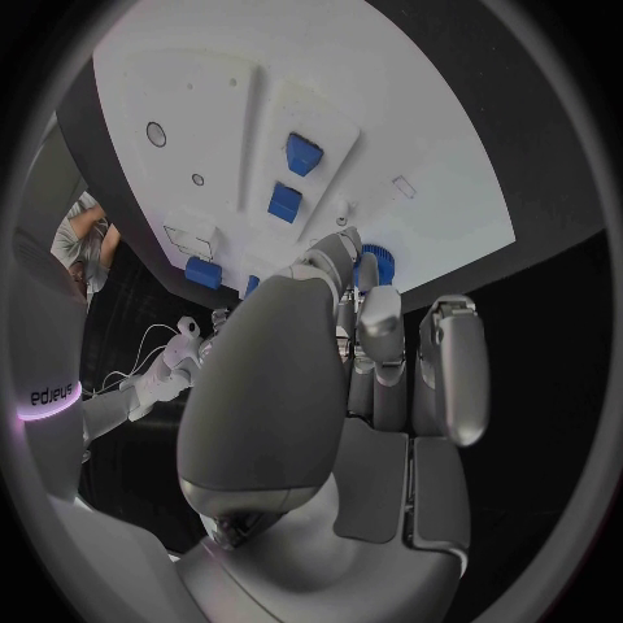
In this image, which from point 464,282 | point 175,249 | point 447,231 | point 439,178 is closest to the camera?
point 439,178

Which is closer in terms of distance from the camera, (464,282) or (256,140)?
(256,140)

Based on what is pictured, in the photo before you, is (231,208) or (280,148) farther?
(231,208)

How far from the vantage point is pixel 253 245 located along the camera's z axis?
0.671 ft

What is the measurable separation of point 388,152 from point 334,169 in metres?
0.038

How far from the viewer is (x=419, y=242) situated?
14.4 cm

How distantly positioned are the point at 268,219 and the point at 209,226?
84 millimetres

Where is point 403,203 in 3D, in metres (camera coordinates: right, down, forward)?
(0.071, -0.069, 0.117)

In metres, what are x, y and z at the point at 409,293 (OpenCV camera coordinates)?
(0.141, -0.022, 0.231)

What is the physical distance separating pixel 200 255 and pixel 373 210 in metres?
0.233

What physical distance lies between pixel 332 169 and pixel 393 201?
0.176 feet

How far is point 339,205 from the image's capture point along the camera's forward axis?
13.0cm

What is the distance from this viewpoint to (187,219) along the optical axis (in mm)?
164

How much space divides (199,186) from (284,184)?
8.3 centimetres

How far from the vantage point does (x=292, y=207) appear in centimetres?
11.8

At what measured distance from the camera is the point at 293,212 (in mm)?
118

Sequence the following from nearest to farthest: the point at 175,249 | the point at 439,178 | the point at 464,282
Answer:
the point at 439,178 → the point at 464,282 → the point at 175,249

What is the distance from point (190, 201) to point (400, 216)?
21.3cm

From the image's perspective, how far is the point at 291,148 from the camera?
3.31 inches

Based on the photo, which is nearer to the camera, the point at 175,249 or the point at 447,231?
the point at 447,231

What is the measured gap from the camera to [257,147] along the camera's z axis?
3.91 inches

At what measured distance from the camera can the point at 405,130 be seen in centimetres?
7.3

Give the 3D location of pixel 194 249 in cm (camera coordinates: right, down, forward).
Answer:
(-16.6, -6.9, 20.2)
